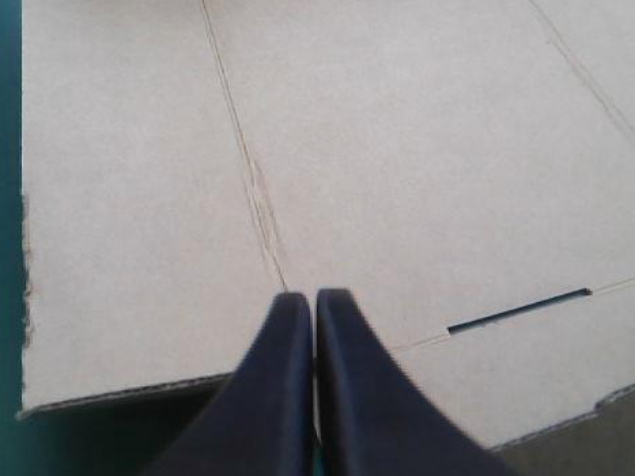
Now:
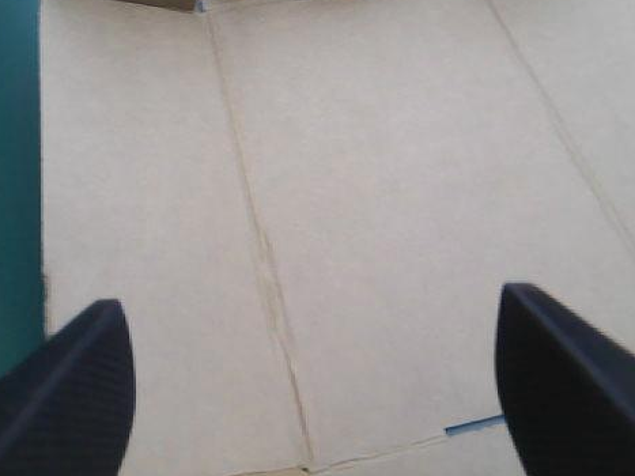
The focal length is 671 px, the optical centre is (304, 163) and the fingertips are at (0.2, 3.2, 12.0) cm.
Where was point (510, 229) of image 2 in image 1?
[510, 137]
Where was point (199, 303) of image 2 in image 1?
[186, 222]
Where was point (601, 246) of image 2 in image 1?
[606, 146]
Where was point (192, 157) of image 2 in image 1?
[178, 91]
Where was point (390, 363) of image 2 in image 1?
[388, 270]
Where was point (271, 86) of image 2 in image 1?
[259, 25]
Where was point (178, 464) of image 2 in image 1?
[163, 368]
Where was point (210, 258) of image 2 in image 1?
[198, 182]
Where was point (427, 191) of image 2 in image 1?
[422, 109]
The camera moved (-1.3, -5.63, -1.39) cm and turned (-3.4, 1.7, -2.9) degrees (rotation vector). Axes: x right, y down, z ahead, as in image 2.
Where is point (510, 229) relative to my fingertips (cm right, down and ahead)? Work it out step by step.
In image 1: (510, 137)
Lens distortion: small
Without the rotation = (510, 137) rotated by (3.4, -1.7, 2.9) degrees = (491, 107)
Parallax in y = 107 − 229 = -122 px
Pixels from centre = 107 − 163 = -56 px
Depth = (focal length × move down − pixels from centre × move ahead) / parallax = (671 × (-5.63) − (-56) × (-1.39)) / (-122) = (-3777.73 − 77.84) / (-122) = -3855.57 / (-122) = 31.6 cm
Right of the camera = (x − centre x) × depth / focal length = (510 − 304) × 31.6 / 671 = 9.7 cm
Down from the camera = (y − centre y) × depth / focal length = (229 − 163) × 31.6 / 671 = 3.1 cm
Offset = (right, down, depth) − fingertips = (9.7, 3.1, 31.6) − (0.2, 3.2, 12.0) = (9.5, -0.1, 19.6) cm
Between the fingers? no
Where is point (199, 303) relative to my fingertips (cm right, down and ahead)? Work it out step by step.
In image 1: (186, 222)
Lens distortion: small
Without the rotation = (186, 222) rotated by (3.4, -1.7, 2.9) degrees = (164, 176)
Parallax in y = 176 − 303 = -127 px
Pixels from centre = 176 − 163 = 13 px
Depth = (focal length × move down − pixels from centre × move ahead) / parallax = (671 × (-5.63) − 13 × (-1.39)) / (-127) = (-3777.73 − (-18.07)) / (-127) = -3759.66 / (-127) = 29.6 cm
Right of the camera = (x − centre x) × depth / focal length = (199 − 304) × 29.6 / 671 = -4.6 cm
Down from the camera = (y − centre y) × depth / focal length = (303 − 163) × 29.6 / 671 = 6.2 cm
Offset = (right, down, depth) − fingertips = (-4.6, 6.2, 29.6) − (0.2, 3.2, 12.0) = (-4.8, 3.0, 17.6) cm
Between the fingers? no
